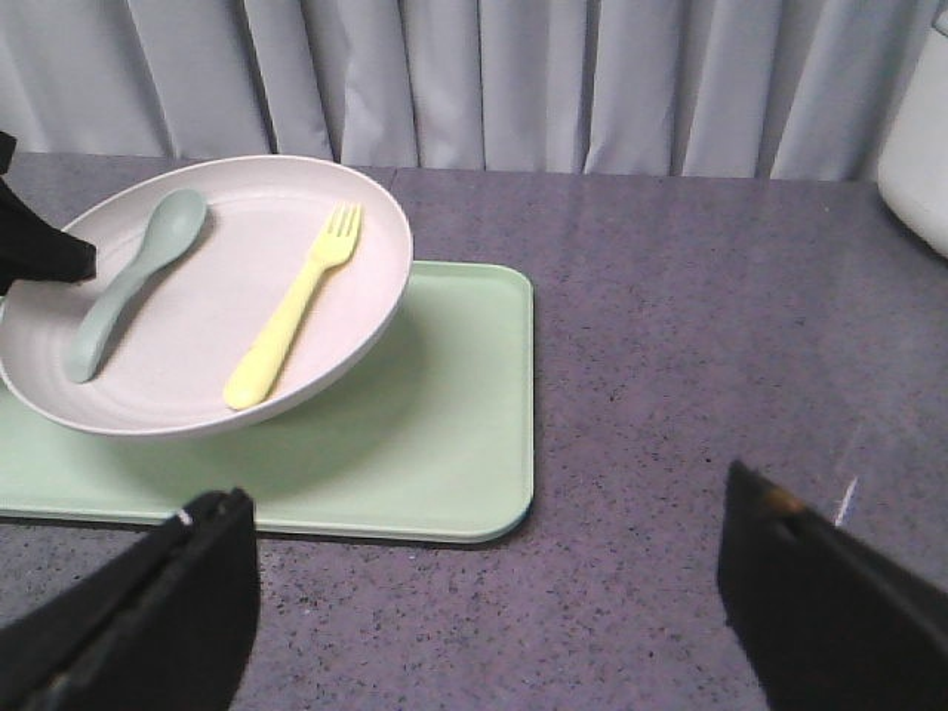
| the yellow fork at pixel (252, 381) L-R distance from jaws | 12.2 cm to the left |
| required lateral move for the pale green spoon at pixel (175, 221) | Left |
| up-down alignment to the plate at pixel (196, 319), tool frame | 7.1 cm down |
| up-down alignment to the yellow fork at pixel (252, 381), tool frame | 8.9 cm down |
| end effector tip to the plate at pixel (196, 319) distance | 36.1 cm |
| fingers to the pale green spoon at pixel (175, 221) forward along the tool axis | 36.0 cm |
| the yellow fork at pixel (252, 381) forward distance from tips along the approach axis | 26.1 cm |
